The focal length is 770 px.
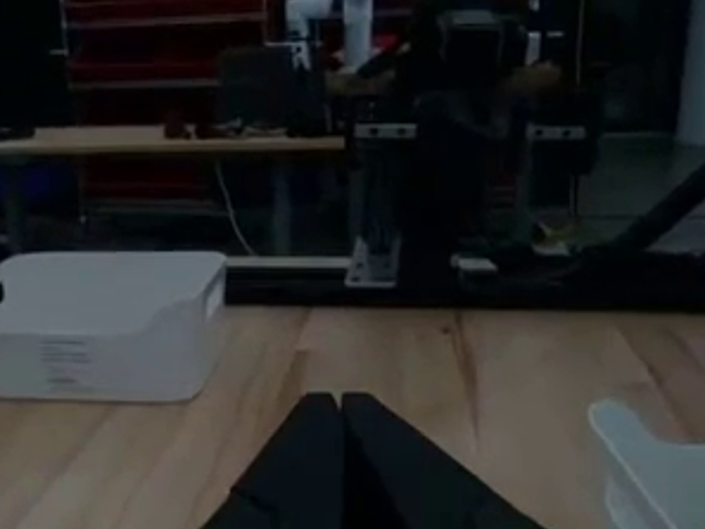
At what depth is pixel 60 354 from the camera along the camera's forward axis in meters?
0.549

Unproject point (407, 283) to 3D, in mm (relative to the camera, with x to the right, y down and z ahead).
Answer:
(52, 20, 781)

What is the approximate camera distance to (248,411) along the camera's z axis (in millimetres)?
552

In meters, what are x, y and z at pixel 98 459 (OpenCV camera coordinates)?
(-0.166, 0.127, 0.482)

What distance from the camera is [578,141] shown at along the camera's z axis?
23.92 inches

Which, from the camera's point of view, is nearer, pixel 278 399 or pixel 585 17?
pixel 278 399

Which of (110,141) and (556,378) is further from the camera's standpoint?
(110,141)

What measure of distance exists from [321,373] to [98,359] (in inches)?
6.90

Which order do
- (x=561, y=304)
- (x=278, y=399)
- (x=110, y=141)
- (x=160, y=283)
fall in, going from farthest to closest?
(x=110, y=141) → (x=561, y=304) → (x=160, y=283) → (x=278, y=399)

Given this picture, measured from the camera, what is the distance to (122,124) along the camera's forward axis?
3.627 metres

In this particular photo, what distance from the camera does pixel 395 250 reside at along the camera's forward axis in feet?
2.846

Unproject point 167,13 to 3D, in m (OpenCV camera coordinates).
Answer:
(-0.870, -1.170, 3.561)

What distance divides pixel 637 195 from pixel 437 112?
420.4cm

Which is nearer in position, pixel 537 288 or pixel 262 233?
pixel 537 288

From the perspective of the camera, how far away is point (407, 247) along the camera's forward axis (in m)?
0.788

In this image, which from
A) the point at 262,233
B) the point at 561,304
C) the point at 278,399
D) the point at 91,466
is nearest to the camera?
the point at 91,466

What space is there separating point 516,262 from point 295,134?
2085 mm

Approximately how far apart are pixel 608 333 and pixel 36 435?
1.594ft

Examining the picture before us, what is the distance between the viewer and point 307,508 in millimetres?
70

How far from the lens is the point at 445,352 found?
2.158ft

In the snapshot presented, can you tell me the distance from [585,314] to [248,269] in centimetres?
34.6

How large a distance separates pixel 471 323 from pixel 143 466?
1.156 ft

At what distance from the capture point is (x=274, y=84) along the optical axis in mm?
2896
